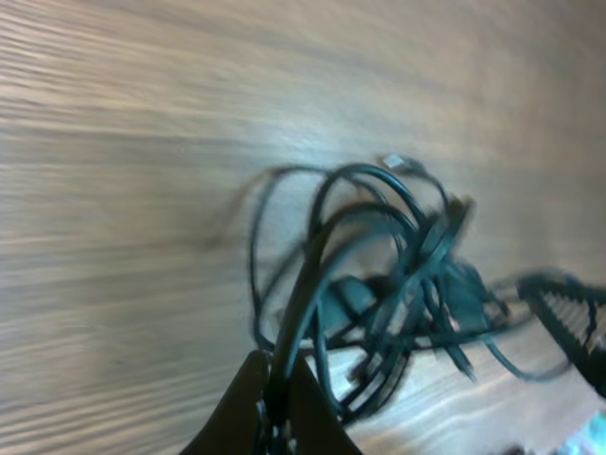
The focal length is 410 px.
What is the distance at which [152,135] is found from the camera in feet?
0.62

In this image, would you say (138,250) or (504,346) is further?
(504,346)

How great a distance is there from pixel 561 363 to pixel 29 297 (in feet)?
2.07

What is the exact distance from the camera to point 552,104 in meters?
0.44

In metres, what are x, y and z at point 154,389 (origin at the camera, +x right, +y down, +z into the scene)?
(-0.078, 0.085, 0.208)

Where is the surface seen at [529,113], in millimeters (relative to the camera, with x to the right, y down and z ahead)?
(222, -113, 414)

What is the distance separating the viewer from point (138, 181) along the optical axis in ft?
0.62

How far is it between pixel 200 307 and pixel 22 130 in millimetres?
117

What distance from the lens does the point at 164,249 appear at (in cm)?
20.1

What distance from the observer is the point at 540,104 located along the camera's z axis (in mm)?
427

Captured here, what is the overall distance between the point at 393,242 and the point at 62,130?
0.739ft

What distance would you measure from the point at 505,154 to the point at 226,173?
11.64 inches

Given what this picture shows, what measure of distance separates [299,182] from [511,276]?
11.87 inches

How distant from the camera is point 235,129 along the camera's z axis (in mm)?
216

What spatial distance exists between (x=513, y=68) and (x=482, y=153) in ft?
0.29

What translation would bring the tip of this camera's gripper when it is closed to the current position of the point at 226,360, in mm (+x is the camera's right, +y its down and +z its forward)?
(-38, 43, 138)

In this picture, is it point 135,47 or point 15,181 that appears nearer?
point 15,181

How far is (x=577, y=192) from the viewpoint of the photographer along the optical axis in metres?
0.52

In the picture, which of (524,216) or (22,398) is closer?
(22,398)

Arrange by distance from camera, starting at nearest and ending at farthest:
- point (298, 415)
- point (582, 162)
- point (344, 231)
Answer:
1. point (298, 415)
2. point (344, 231)
3. point (582, 162)

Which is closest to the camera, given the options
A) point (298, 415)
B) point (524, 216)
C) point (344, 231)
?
point (298, 415)

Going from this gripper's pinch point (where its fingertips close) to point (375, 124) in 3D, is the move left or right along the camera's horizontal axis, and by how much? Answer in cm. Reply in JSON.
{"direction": "right", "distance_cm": 5.5}

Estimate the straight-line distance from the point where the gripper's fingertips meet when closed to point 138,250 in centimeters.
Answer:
12.4

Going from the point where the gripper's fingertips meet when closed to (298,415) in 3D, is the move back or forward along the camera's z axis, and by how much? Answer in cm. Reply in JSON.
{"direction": "back", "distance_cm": 3.0}

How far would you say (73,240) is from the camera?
174 mm

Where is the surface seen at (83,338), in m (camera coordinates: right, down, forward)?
(-0.101, 0.051, 0.183)

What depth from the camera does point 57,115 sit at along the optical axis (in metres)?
0.16
